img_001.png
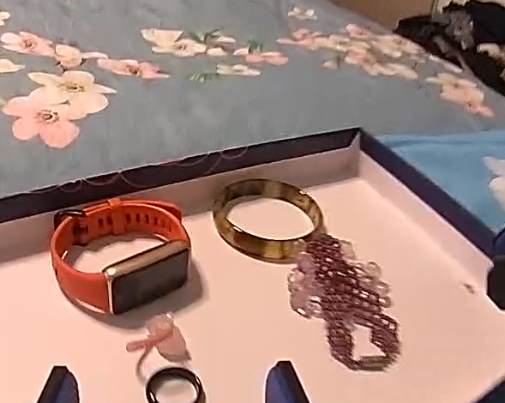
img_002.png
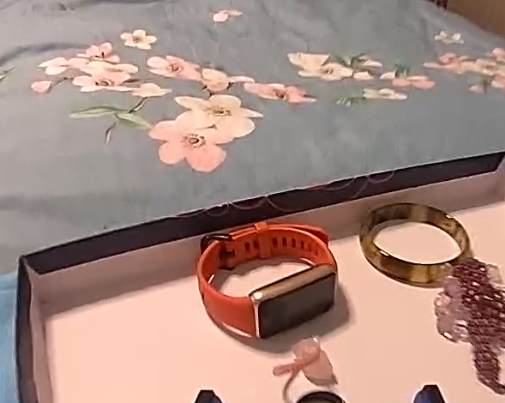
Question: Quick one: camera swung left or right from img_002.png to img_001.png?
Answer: right

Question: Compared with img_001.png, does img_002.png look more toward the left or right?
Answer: left

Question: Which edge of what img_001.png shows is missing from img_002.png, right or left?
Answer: right

